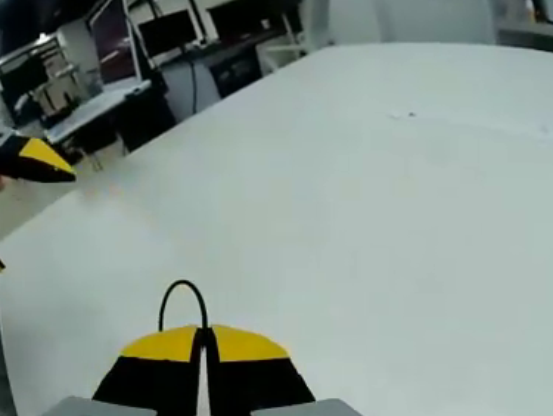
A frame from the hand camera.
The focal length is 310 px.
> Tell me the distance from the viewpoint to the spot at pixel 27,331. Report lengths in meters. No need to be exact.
Approximately 0.23 m
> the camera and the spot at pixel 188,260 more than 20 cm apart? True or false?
True
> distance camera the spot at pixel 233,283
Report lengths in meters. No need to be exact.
Approximately 0.26 m
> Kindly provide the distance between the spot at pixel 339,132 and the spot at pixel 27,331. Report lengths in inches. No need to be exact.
Approximately 19 in
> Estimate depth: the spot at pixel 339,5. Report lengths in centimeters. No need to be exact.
Approximately 186 cm
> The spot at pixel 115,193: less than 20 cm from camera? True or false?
False
